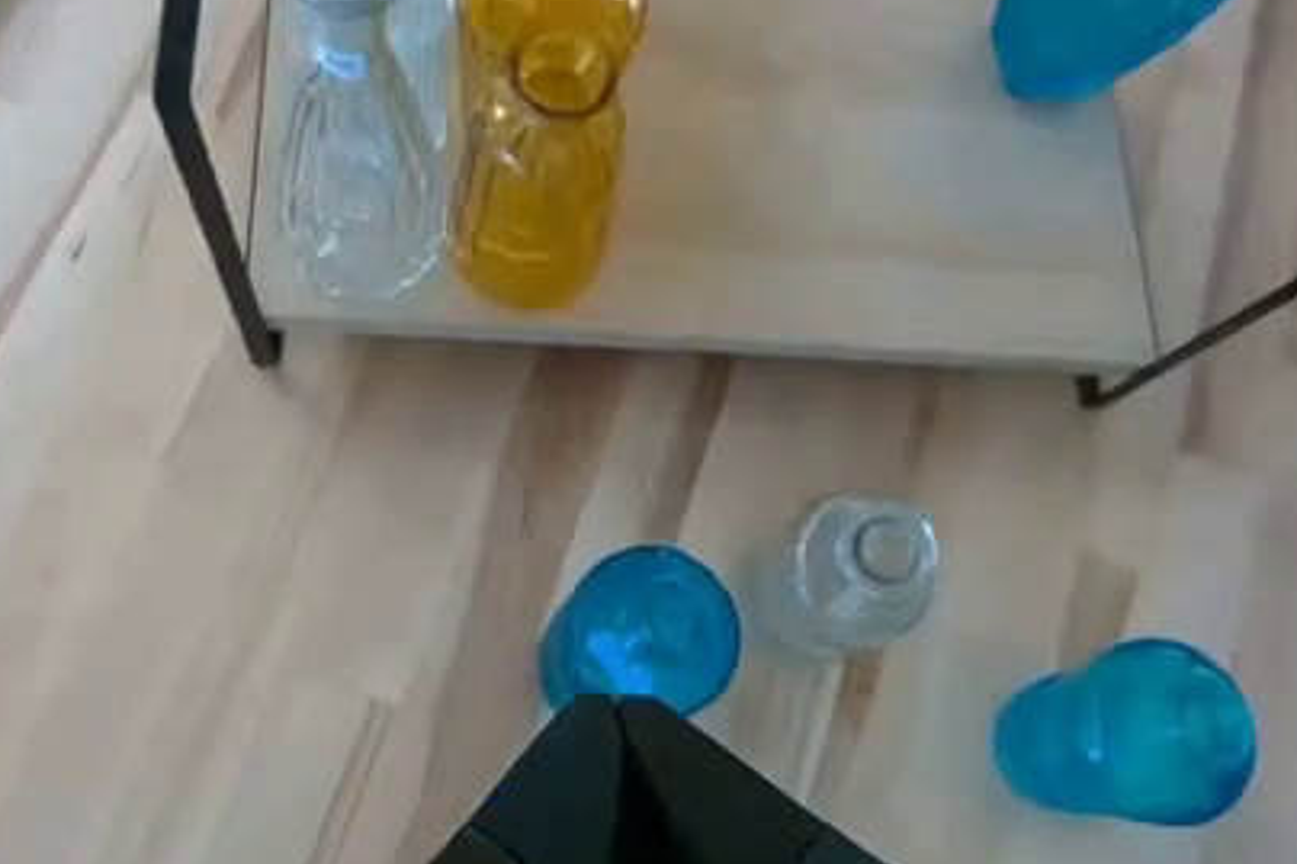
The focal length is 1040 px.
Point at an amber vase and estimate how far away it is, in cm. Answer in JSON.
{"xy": [534, 187], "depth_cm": 37.4}
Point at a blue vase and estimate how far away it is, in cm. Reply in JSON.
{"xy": [1125, 740], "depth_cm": 37.9}
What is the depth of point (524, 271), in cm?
41.5
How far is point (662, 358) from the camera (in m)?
0.488
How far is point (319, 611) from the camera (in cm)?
44.0
